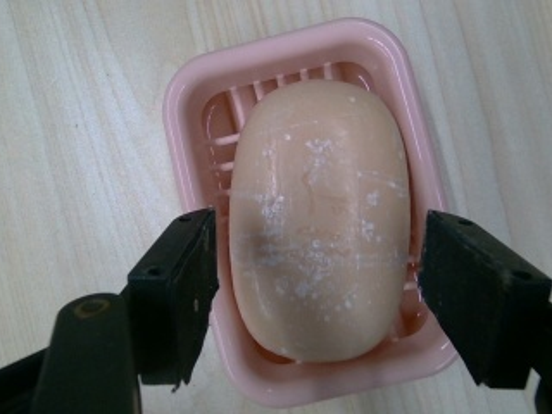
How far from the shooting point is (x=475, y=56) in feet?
0.502

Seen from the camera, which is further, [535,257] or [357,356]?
[535,257]

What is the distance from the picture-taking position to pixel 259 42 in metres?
0.127

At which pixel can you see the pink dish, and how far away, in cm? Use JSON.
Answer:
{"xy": [195, 95], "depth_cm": 12.8}

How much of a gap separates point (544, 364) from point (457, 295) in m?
0.019

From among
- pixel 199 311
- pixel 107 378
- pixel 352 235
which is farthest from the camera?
pixel 352 235

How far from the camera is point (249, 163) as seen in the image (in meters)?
0.118

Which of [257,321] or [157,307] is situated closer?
[157,307]

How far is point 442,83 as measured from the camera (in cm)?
15.4

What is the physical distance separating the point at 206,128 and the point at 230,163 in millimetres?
14

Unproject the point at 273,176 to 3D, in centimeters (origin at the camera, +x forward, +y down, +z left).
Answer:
(11.5, -0.9, 0.1)

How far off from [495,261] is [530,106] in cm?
11.6

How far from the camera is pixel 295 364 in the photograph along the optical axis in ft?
0.422

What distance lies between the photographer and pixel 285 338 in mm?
118

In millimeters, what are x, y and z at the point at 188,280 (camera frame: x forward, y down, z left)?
(74, 14, 17)

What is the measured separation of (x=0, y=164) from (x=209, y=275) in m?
0.136

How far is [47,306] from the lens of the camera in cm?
16.4

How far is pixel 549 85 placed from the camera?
0.151 m
